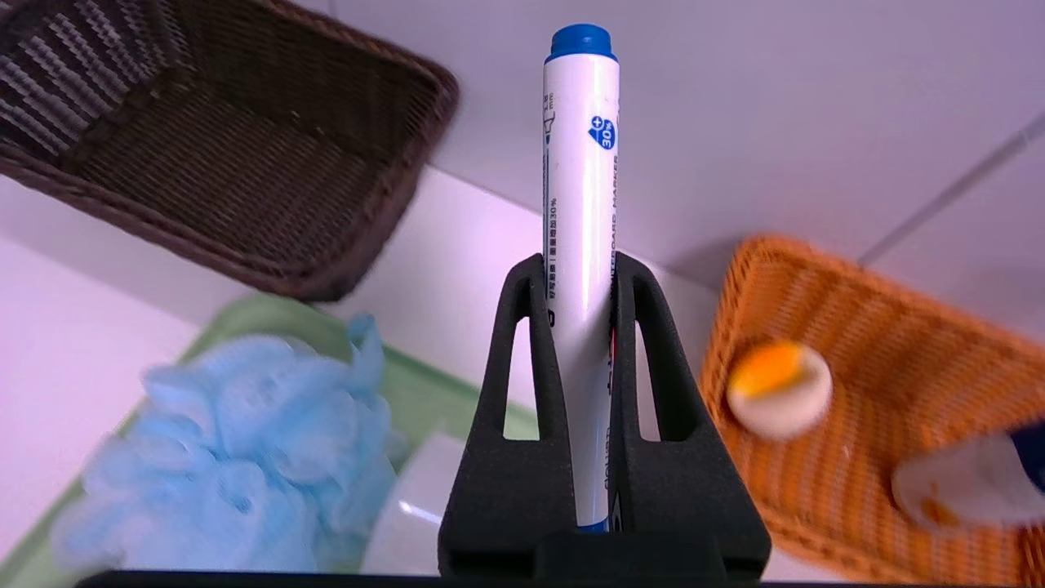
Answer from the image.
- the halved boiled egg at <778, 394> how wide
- About 7 centimetres.
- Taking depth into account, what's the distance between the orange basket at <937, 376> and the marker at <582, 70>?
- About 40 centimetres.
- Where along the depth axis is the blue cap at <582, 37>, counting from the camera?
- About 12 centimetres.
